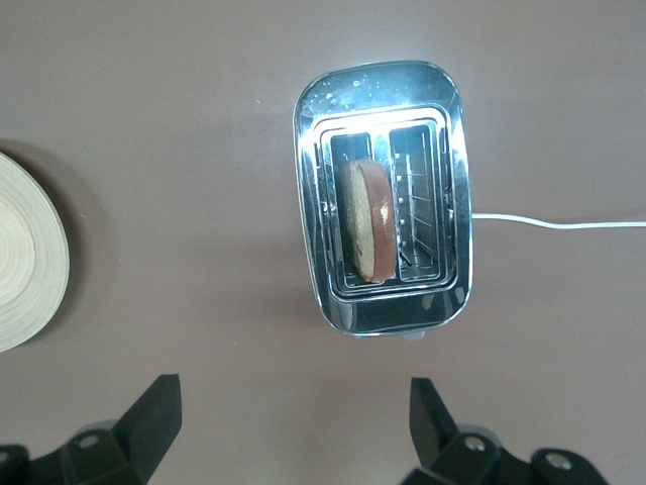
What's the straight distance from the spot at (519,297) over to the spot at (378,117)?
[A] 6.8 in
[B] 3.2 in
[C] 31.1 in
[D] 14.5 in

[D] 14.5 in

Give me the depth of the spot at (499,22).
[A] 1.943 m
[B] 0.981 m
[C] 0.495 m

[C] 0.495 m

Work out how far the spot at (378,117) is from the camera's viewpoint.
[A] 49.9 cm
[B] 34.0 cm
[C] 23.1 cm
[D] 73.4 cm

[B] 34.0 cm

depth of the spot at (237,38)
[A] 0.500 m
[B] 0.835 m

[A] 0.500 m

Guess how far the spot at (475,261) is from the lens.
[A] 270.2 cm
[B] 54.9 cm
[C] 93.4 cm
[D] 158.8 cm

[B] 54.9 cm

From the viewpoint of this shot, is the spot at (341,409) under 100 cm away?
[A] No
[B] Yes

[B] Yes

